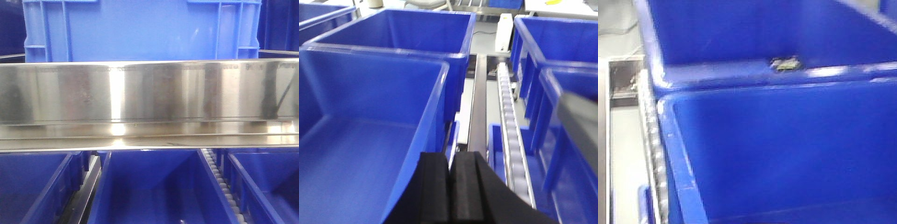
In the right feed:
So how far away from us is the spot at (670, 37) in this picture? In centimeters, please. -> 89.6cm.
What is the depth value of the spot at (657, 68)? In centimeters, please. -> Maybe 49.4cm.
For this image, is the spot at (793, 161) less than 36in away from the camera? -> Yes
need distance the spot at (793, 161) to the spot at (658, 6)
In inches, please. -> Roughly 18.6in in a straight line.
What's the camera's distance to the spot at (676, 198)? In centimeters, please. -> I'd estimate 34.3cm.
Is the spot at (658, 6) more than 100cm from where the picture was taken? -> No
